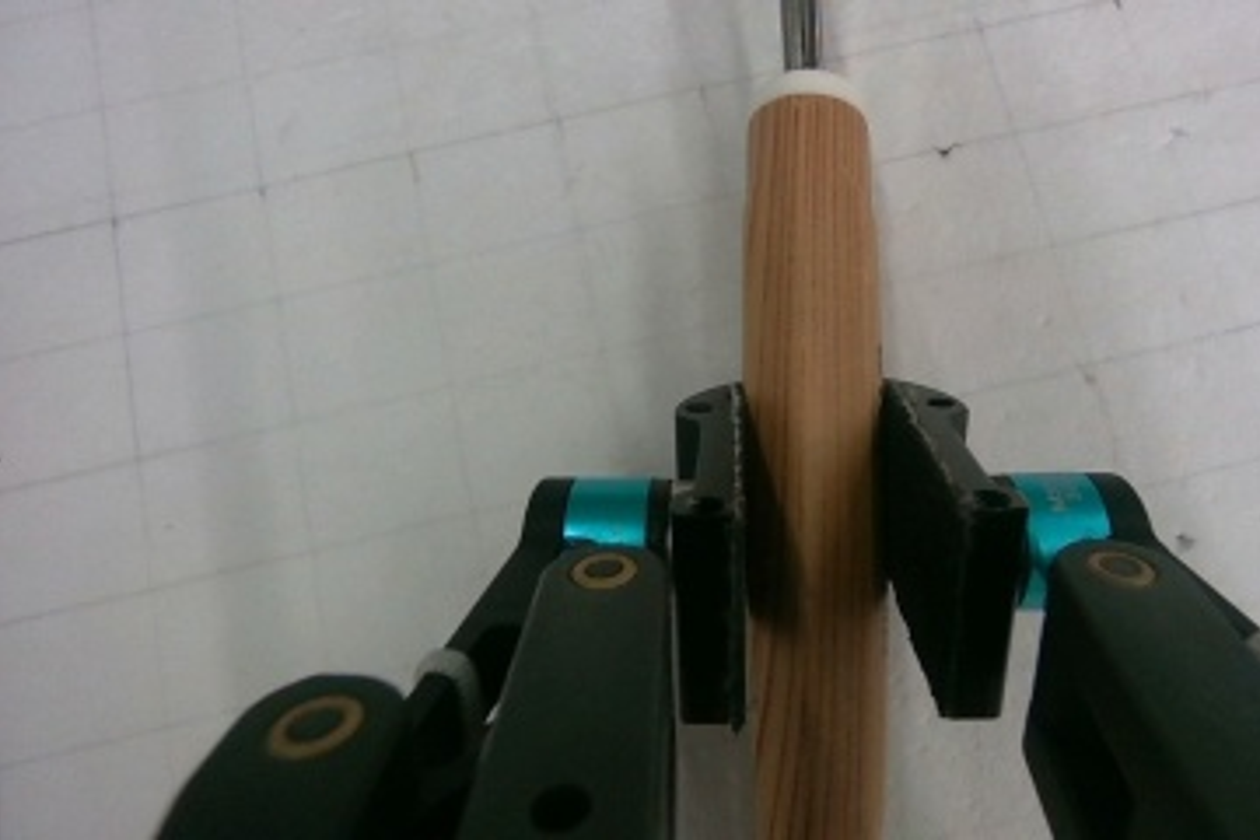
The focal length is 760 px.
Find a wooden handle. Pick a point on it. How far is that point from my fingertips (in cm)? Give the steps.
Where the fingertips would meet: at (794, 463), depth ≈ 11.2 cm
Wooden handle: at (810, 218), depth ≈ 9.3 cm
Ahead = object depth − fingertip depth = 9.3 − 11.2 = -1.9 cm
Right of the fingertips ≈ 0.1 cm
Down from the fingertips ≈ -3.1 cm
Total distance = √(ahead² + right² + down²) = √((-1.9)² + 0.1² + (-3.1)²) = 3.6 cm
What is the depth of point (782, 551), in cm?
8.6
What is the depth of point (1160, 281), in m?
0.11
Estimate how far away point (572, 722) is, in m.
0.05
